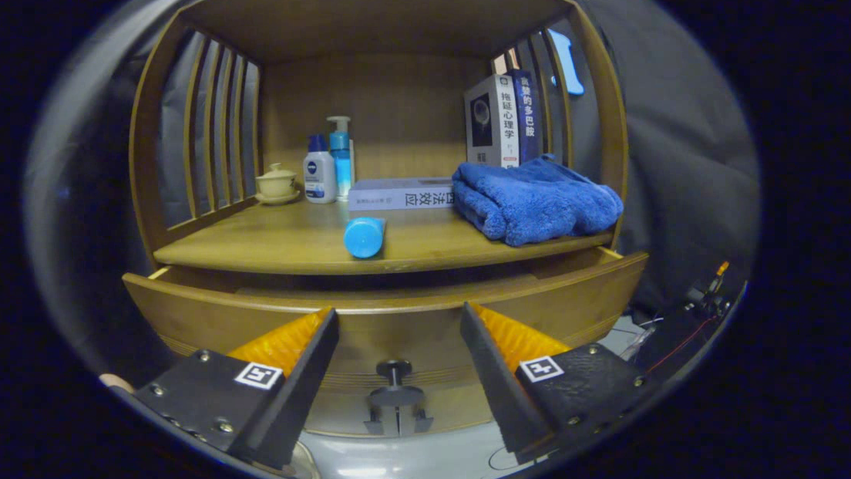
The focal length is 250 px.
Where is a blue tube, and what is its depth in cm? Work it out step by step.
Position in the image: (364, 237)
Edge pixels: (343, 237), (383, 237)
Apparent span = 383 − 343 = 40 px
True span ≈ 3.2 cm
Distance from the camera = focal length × true span / apparent span = 250 × 3.2 / 40 = 20.0 cm
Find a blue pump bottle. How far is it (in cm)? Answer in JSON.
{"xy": [341, 150], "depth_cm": 44.5}
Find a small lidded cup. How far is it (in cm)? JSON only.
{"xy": [277, 182], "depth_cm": 42.9}
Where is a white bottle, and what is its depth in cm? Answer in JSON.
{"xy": [319, 172], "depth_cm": 42.8}
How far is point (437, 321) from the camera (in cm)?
14.8
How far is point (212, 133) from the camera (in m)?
0.29
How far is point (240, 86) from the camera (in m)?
0.35
